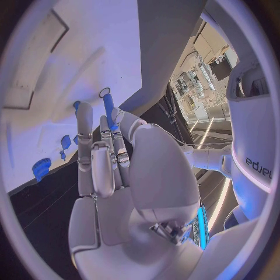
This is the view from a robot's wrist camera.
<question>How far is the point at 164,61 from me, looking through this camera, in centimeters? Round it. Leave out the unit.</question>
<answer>16</answer>
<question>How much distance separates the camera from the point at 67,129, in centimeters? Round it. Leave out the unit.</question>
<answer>12</answer>
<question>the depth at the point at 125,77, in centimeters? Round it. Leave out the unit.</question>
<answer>13</answer>
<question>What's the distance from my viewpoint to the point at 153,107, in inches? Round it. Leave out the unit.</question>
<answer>25</answer>
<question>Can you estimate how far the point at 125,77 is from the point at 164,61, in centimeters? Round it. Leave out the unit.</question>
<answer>12</answer>
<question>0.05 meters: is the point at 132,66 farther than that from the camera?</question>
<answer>yes</answer>
